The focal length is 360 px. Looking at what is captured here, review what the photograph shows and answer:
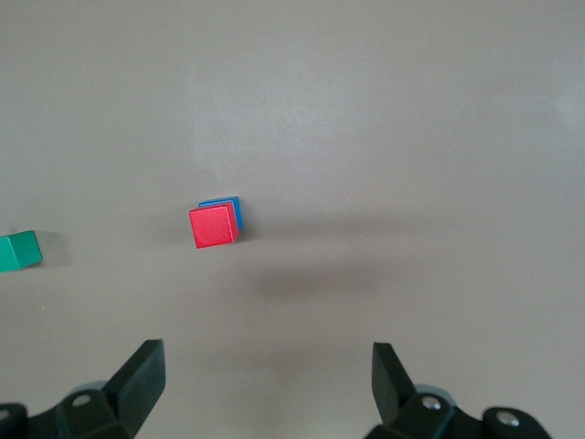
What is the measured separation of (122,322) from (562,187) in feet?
2.374

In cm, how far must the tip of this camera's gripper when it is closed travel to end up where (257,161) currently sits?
39.7

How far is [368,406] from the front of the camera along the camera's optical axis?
595 millimetres

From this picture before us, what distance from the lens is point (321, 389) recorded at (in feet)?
1.933

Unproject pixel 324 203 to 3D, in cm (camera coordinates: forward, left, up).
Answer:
(54.1, -4.6, 2.7)

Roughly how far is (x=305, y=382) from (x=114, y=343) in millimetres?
320

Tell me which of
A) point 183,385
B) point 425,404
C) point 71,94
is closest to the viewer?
point 425,404

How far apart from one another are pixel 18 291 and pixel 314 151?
516 millimetres

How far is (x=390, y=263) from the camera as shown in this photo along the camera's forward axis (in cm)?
55.7

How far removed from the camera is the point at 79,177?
529 mm

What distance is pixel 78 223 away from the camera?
540mm

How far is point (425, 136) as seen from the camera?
0.526 meters

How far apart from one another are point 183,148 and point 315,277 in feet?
0.925

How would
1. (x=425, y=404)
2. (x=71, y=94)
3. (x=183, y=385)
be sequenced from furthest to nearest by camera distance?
(x=183, y=385)
(x=71, y=94)
(x=425, y=404)

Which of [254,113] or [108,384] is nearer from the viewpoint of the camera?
[108,384]

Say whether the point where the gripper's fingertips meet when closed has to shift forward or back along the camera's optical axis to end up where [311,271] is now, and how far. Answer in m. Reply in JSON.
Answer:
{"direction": "forward", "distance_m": 0.393}

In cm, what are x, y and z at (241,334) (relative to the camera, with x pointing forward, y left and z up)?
(57.2, 8.6, -18.3)

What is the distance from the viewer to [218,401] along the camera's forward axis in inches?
23.23

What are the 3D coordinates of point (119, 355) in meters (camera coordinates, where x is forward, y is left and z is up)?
(0.574, 0.288, -0.220)

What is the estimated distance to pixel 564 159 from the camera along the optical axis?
53.4 cm

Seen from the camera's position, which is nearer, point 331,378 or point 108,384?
point 108,384

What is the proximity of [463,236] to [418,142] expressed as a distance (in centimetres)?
16.5

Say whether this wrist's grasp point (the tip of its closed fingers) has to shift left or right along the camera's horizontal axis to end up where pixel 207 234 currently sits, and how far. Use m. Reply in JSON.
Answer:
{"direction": "left", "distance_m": 0.099}

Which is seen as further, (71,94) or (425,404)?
(71,94)

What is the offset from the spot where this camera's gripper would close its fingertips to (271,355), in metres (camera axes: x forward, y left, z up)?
(0.414, 0.027, -0.160)

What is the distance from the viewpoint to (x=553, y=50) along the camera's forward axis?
1.671 ft

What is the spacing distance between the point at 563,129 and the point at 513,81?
0.107m
